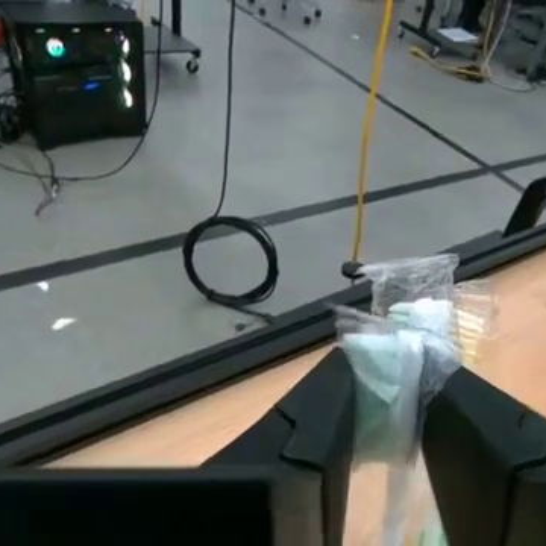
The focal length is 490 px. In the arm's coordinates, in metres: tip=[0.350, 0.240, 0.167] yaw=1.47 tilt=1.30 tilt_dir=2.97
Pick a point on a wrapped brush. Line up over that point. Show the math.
Wrapped brush: at (396, 357)
Spot straight below the gripper: (381, 363)
Offset right in the picture ≈ -0.001 m
Offset up in the picture ≈ -0.009 m
Picture right, in the arm's axes = (cos(yaw), sin(yaw)) = (cos(1.47), sin(1.47)) = (0.101, 0.995)
Picture up, in the arm's axes = (-sin(yaw), cos(yaw)) = (-0.995, 0.101)
Move = offset right * picture right + offset up * picture up = -0.001 * (0.101, 0.995) + (-0.009) * (-0.995, 0.101) = (0.009, -0.002) m
New position = tip + move = (0.350, 0.240) + (0.009, -0.002) = (0.359, 0.238) m
Distance to move = sqrt(0.009^2 + (-0.002)^2) = 0.009 m
Lined up before moving (within 0.02 m)? 0.009 < 0.02, so yes
